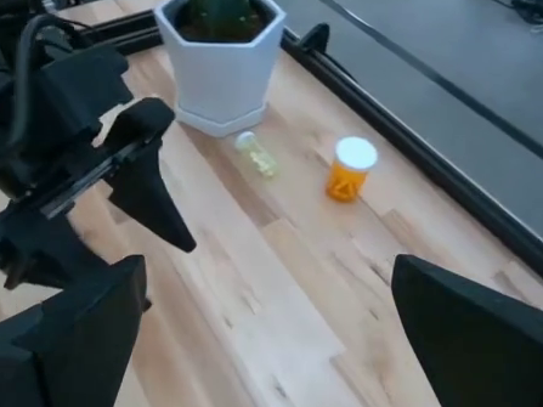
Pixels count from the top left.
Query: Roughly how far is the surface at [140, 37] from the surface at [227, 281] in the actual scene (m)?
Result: I get 0.439 m.
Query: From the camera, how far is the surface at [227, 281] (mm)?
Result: The surface at [227, 281] sits about 399 mm away.
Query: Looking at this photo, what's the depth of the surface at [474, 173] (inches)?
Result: It's roughly 70.7 in from the lens.
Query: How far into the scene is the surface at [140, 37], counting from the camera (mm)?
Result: Around 614 mm.
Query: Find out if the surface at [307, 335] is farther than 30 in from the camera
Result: Nope.
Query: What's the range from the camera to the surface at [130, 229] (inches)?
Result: Close to 16.6 in.
